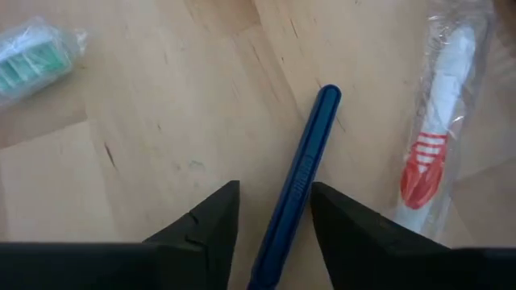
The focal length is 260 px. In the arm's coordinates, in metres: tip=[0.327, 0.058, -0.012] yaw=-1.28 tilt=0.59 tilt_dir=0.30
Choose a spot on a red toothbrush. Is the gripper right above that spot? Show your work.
Red toothbrush: pixel (435, 138)
Where the gripper would land: (281, 191)
Offset right in the image ≈ 0.066 m
Offset up in the image ≈ 0.023 m
Image right, in the arm's axes = (cos(yaw), sin(yaw)) = (cos(-1.28), sin(-1.28)) = (0.287, -0.958)
Image up, in the arm's axes = (-sin(yaw), cos(yaw)) = (0.958, 0.287)
Move = offset right * image right + offset up * image up = 0.066 * (0.287, -0.958) + 0.023 * (0.958, 0.287) = (0.041, -0.057) m
New position = tip + move = (0.327, 0.058) + (0.041, -0.057) = (0.368, 0.001) m
Distance to move = sqrt(0.041^2 + (-0.057)^2) = 0.070 m
Lined up (within 0.02 m)? 0.070 >= 0.02, so no
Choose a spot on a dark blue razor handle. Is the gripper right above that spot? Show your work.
Dark blue razor handle: pixel (302, 168)
Where the gripper would land: (281, 191)
Offset right in the image ≈ 0.008 m
Offset up in the image ≈ 0.009 m
Image right, in the arm's axes = (cos(yaw), sin(yaw)) = (cos(-1.28), sin(-1.28)) = (0.287, -0.958)
Image up, in the arm's axes = (-sin(yaw), cos(yaw)) = (0.958, 0.287)
Move = offset right * image right + offset up * image up = 0.008 * (0.287, -0.958) + 0.009 * (0.958, 0.287) = (0.011, -0.005) m
New position = tip + move = (0.327, 0.058) + (0.011, -0.005) = (0.338, 0.053) m
Distance to move = sqrt(0.011^2 + (-0.005)^2) = 0.012 m
Lined up (within 0.02 m)? 0.012 < 0.02, so yes
